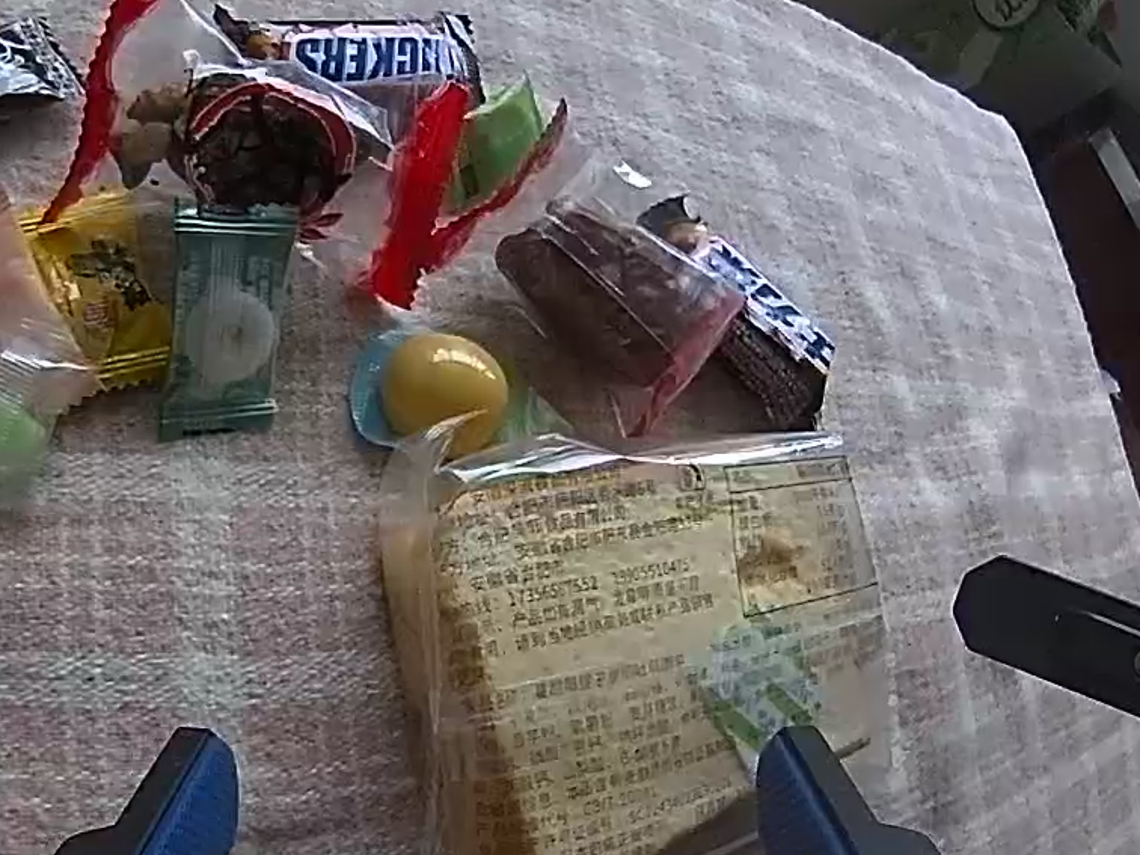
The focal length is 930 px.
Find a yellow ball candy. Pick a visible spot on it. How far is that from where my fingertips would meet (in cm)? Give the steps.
Where the fingertips would meet: pixel (499, 739), depth ≈ 13.1 cm
Yellow ball candy: pixel (439, 377), depth ≈ 19.3 cm
Forward = object depth − fingertip depth = 19.3 − 13.1 = 6.2 cm
Right of the fingertips ≈ -1.3 cm
Down from the fingertips ≈ -6.0 cm
Total distance = √(forward² + right² + down²) = √(6.2² + (-1.3)² + (-6.0)²) = 8.7 cm
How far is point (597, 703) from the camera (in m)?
0.169
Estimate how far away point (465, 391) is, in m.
0.194
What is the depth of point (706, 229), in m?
0.254
